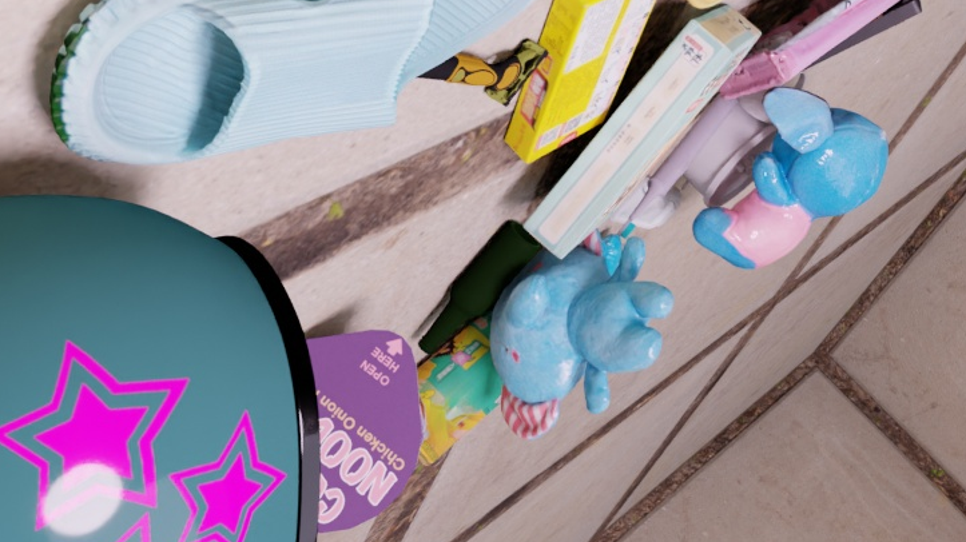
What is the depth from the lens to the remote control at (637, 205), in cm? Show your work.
Opposite edges: (651, 178), (607, 232)
Actual span across the line of sight ≈ 6.5 cm
Span in the image = √((651 − 607)² + (232 − 178)²) = 70 px
Focal length ≈ 1230 px
Depth = focal length × actual span ÷ span in the image = 1230 × 6.5 ÷ 70 = 114.2 cm
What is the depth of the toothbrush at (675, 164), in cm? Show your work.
Opposite edges: (737, 100), (623, 235)
Actual span across the line of sight ≈ 14.9 cm
Span in the image = √((737 − 623)² + (235 − 100)²) = 177 px
Depth = focal length × actual span ÷ span in the image = 1230 × 14.9 ÷ 177 = 103.5 cm
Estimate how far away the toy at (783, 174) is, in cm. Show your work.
Opposite edges: (840, 108), (749, 268)
Actual span across the line of sight ≈ 16.4 cm
Span in the image = √((840 − 749)² + (268 − 108)²) = 184 px
Depth = focal length × actual span ÷ span in the image = 1230 × 16.4 ÷ 184 = 109.6 cm
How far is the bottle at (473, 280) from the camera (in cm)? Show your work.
Opposite edges: (526, 230), (425, 353)
Actual span across the line of sight ≈ 12.2 cm
Span in the image = √((526 − 425)² + (353 − 230)²) = 159 px
Depth = focal length × actual span ÷ span in the image = 1230 × 12.2 ÷ 159 = 94.4 cm
